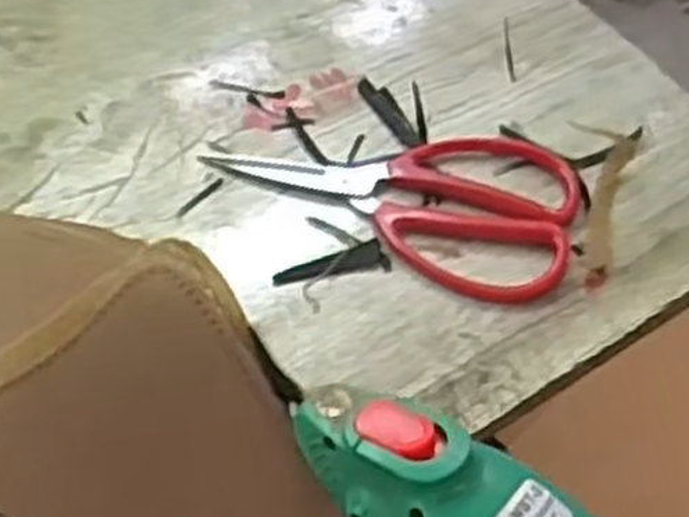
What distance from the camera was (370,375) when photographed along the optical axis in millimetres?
515

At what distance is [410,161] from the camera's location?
584 millimetres

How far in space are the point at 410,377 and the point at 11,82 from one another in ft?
0.932

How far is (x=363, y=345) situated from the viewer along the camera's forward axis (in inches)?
20.51

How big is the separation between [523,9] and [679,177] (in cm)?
15.2

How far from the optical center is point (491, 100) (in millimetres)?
628

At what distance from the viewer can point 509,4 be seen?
2.206 feet

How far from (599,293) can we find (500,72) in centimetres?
16.4

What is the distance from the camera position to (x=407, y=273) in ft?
1.773

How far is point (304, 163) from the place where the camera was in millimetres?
586

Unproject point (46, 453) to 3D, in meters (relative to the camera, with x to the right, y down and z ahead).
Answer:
(-0.087, 0.058, 0.325)

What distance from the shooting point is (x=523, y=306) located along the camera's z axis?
53.5 cm

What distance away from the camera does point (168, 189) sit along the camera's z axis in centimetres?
57.5

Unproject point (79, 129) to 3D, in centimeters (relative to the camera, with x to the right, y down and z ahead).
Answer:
(-14.1, -6.9, 59.8)

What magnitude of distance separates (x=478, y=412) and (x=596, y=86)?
0.751 feet

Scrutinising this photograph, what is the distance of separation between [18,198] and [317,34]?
7.85 inches

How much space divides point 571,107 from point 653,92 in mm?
49

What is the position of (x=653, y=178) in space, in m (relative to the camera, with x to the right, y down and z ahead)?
(0.166, -0.043, 0.589)
